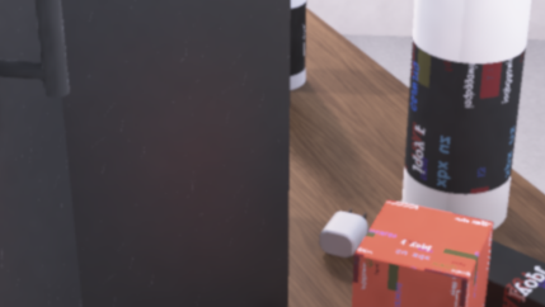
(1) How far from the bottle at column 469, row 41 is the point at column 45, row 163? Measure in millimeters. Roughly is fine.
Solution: 369
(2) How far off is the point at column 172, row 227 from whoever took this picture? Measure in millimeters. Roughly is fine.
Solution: 756
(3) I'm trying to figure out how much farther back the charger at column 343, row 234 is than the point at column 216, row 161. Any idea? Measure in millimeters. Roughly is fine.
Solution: 158
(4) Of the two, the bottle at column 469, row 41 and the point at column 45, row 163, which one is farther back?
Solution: bottle at column 469, row 41
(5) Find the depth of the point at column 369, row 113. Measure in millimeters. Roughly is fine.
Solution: 1141
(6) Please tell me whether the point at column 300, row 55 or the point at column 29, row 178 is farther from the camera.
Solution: point at column 300, row 55
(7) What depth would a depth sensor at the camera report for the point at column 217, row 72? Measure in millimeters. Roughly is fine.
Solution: 733
